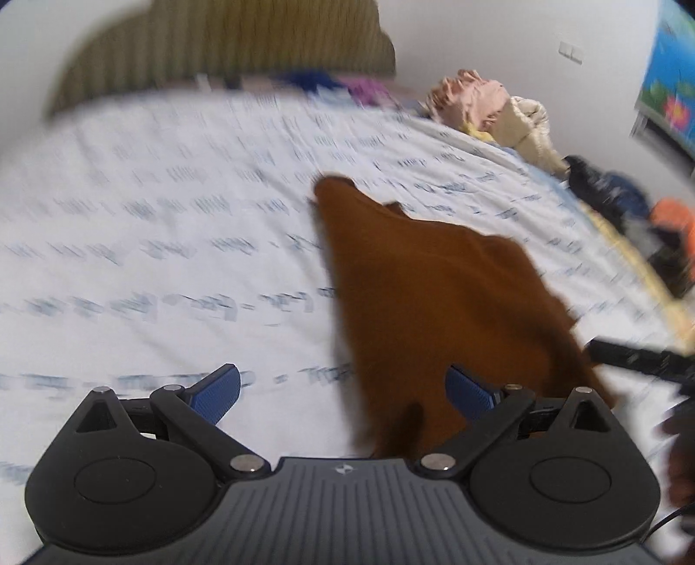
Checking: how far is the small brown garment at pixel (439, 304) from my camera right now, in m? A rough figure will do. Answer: 0.22
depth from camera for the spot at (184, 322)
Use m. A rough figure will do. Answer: 0.21
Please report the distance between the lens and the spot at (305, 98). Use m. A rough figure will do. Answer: 0.90
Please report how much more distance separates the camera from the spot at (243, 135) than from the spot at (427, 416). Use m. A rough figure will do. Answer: 0.28
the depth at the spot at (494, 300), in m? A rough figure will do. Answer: 0.23
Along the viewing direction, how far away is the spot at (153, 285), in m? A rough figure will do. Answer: 0.22
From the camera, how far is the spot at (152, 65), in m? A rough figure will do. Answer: 0.77
